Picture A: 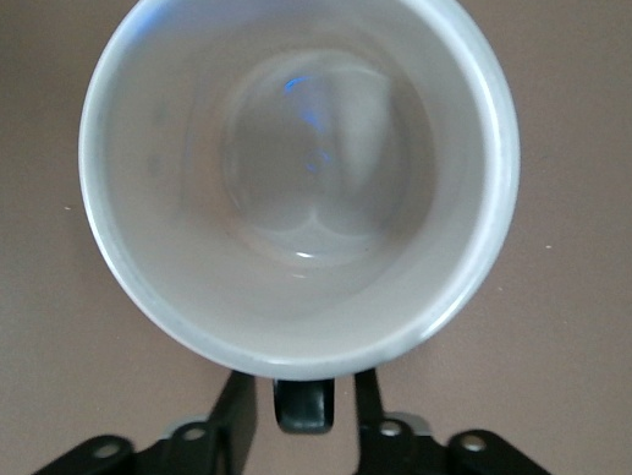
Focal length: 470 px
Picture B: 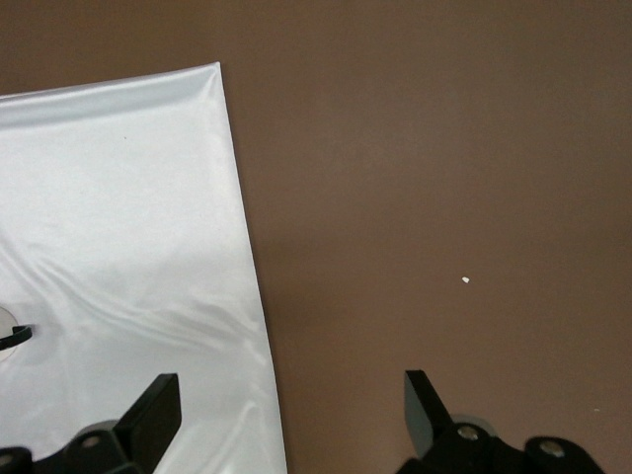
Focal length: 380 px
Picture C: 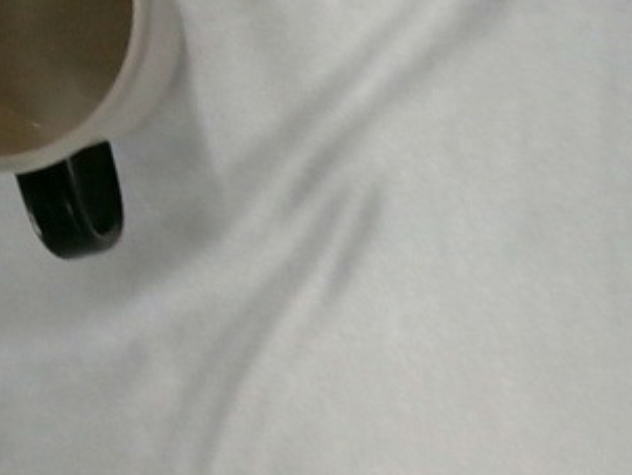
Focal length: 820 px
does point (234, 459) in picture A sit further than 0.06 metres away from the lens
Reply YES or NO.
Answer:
YES
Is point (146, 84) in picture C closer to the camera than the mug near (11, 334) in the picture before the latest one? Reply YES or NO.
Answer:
YES
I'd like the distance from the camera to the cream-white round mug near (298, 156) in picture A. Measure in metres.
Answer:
0.185
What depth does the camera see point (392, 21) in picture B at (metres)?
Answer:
0.517
